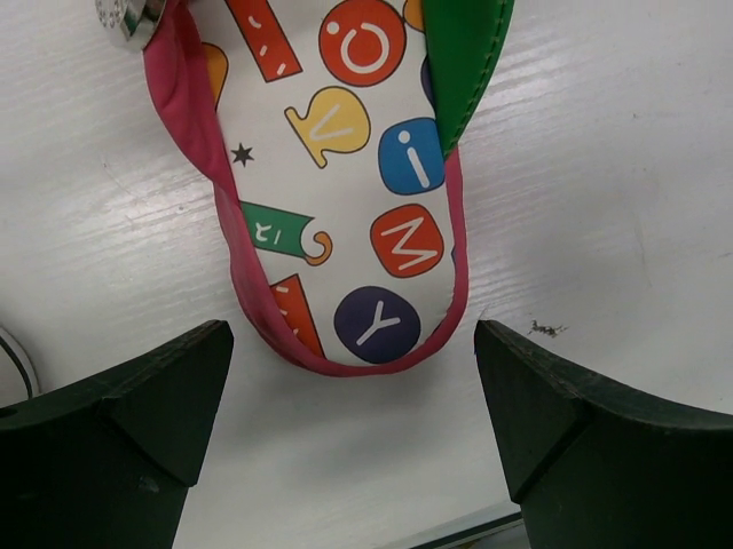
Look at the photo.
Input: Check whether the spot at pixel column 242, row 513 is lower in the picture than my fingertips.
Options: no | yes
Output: yes
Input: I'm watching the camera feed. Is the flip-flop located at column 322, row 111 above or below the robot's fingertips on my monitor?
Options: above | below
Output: above
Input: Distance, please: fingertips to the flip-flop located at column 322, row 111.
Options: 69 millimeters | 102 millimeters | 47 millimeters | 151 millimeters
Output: 69 millimeters
